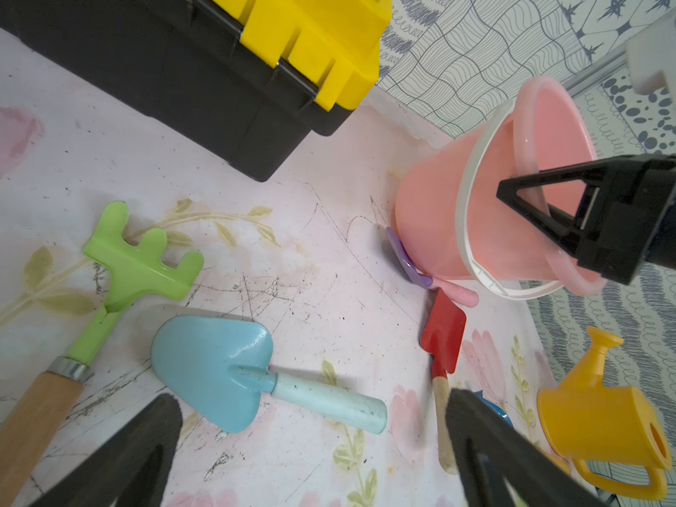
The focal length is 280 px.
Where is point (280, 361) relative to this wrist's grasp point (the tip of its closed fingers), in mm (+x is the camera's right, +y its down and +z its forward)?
(-42, 39, 149)

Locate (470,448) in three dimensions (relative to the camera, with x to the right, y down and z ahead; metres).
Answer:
(0.040, 0.055, 0.091)

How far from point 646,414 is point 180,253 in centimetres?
63.3

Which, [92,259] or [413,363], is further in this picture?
[413,363]

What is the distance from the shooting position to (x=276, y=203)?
0.989ft

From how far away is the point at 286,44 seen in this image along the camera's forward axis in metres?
0.164

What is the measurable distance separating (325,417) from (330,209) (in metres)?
0.211

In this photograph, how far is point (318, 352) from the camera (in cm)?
27.3

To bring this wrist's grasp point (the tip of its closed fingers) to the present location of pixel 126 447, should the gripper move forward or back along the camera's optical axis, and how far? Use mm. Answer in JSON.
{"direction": "back", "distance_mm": 28}

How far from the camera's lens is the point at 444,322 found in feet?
1.318

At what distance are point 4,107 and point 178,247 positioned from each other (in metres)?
0.144

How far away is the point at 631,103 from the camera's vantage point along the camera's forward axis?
2.055ft

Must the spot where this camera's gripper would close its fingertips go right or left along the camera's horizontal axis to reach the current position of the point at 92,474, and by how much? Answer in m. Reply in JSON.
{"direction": "left", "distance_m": 0.047}

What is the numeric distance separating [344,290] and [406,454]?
0.540ft

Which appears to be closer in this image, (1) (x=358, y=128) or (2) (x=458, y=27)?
(1) (x=358, y=128)

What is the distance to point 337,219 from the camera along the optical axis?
35.5 centimetres

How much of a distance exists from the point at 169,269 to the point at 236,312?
6.3cm

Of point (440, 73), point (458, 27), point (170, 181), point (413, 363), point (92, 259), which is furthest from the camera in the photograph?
point (440, 73)

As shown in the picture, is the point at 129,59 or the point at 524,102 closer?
the point at 129,59

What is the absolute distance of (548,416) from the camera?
1.627ft

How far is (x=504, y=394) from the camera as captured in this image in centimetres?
45.9

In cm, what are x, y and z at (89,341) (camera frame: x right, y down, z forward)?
(-14.6, 4.9, 15.6)

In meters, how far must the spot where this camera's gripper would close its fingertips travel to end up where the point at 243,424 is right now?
0.139

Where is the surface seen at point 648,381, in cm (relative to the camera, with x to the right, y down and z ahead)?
(54.9, 21.3, 56.2)

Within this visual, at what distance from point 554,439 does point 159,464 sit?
0.603 m

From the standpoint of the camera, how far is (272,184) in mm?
307

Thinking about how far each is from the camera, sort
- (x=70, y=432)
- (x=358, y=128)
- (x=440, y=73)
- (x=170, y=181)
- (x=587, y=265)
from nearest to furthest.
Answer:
(x=70, y=432), (x=587, y=265), (x=170, y=181), (x=358, y=128), (x=440, y=73)
